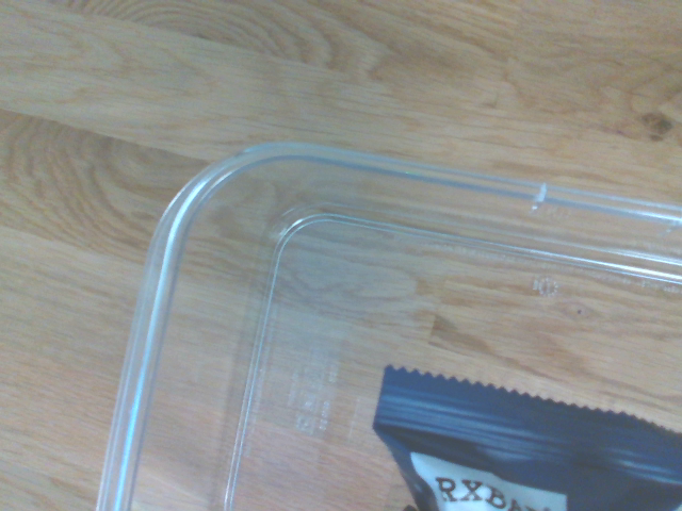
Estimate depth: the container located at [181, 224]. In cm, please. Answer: Around 28.4 centimeters
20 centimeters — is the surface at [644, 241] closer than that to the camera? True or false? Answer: False
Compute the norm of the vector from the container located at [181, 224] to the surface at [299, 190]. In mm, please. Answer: Around 55 millimeters
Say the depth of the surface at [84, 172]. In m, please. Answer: Around 0.290 meters
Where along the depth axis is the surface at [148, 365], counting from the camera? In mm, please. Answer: Around 286 millimeters
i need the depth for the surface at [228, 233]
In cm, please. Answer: Around 28.1 centimeters
